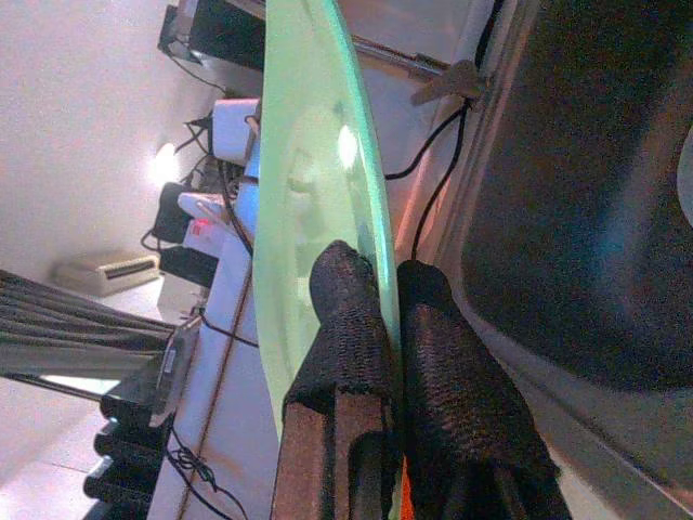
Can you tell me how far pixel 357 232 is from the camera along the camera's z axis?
0.438 ft

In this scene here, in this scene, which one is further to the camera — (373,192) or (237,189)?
(237,189)

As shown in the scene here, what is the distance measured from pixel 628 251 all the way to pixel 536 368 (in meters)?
0.22

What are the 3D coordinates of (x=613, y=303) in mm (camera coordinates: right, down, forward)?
(249, 35, 409)

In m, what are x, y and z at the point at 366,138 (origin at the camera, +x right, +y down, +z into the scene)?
(0.003, -0.025, 0.086)

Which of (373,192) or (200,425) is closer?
(373,192)

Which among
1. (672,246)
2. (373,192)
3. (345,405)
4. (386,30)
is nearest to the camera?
(345,405)

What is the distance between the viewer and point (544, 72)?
434 mm

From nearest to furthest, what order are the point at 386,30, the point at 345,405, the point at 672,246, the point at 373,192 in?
the point at 345,405, the point at 373,192, the point at 672,246, the point at 386,30

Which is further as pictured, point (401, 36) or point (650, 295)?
point (401, 36)

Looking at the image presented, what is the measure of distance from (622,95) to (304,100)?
1.350 feet

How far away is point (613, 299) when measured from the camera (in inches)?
16.21

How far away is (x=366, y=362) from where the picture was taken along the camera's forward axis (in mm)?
67

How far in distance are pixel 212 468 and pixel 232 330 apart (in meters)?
0.19

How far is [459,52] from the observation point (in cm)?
52.8

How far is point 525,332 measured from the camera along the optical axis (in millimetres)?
349

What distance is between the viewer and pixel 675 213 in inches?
15.58

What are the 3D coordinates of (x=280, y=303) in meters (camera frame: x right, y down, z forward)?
(-0.034, 0.018, 0.213)

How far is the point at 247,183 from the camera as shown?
49.8 cm

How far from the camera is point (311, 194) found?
173mm

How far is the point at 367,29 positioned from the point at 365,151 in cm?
50.3

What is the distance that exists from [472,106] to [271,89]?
362 millimetres

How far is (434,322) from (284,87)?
136 millimetres
